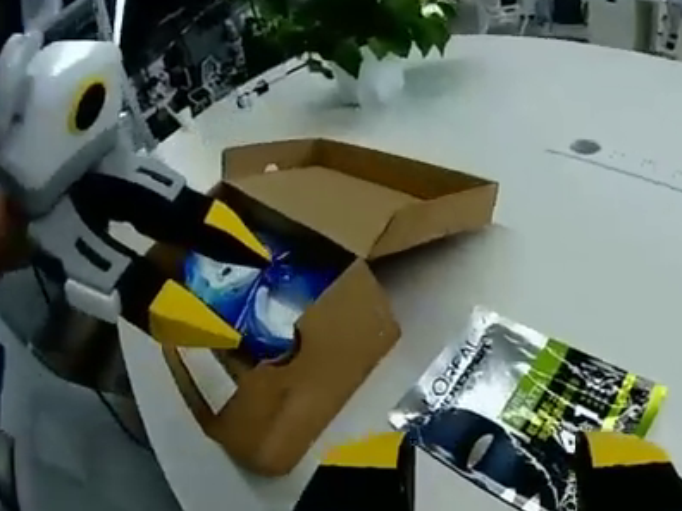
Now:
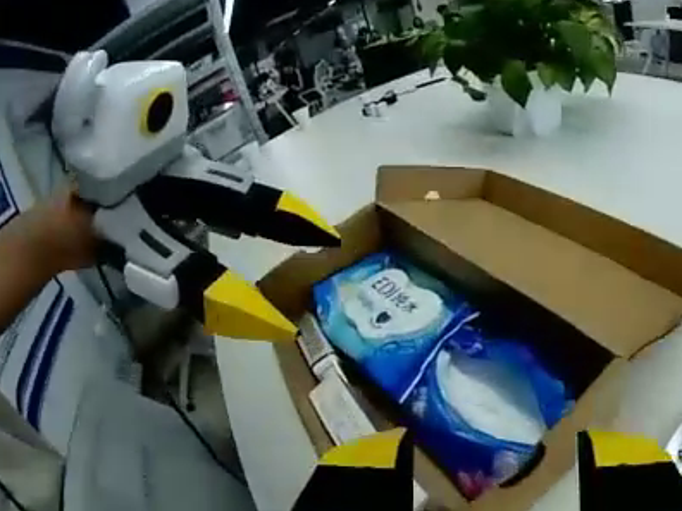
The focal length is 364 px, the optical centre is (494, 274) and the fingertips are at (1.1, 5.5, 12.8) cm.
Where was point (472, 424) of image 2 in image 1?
[275, 333]
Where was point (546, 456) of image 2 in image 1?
[303, 340]
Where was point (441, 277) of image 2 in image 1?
[269, 231]
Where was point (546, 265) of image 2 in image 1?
[344, 206]
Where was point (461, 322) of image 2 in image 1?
[275, 261]
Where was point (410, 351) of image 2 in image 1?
[243, 292]
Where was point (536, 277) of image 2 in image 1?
[326, 215]
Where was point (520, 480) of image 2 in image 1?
[290, 362]
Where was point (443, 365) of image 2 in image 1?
[262, 296]
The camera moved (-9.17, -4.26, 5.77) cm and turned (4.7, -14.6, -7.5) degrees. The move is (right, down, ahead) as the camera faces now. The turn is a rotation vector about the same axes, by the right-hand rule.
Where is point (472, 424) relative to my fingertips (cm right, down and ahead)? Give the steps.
Match in image 1: (275, 333)
Lens distortion: too large to triangulate
Depth by eye ≈ 20.3 cm
Right of the camera ≈ -1.3 cm
Down from the camera ≈ 8.9 cm
Offset = (right, down, depth) − fingertips = (-1.3, 8.9, 20.3) − (1.1, 5.5, 12.8) = (-2.4, 3.4, 7.5) cm
Between the fingers? no
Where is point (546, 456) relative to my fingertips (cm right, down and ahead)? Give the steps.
Match in image 1: (303, 340)
Lens distortion: too large to triangulate
Depth by eye ≈ 15.9 cm
Right of the camera ≈ 2.5 cm
Down from the camera ≈ 8.8 cm
Offset = (right, down, depth) − fingertips = (2.5, 8.8, 15.9) − (1.1, 5.5, 12.8) = (1.4, 3.3, 3.1) cm
Between the fingers? no
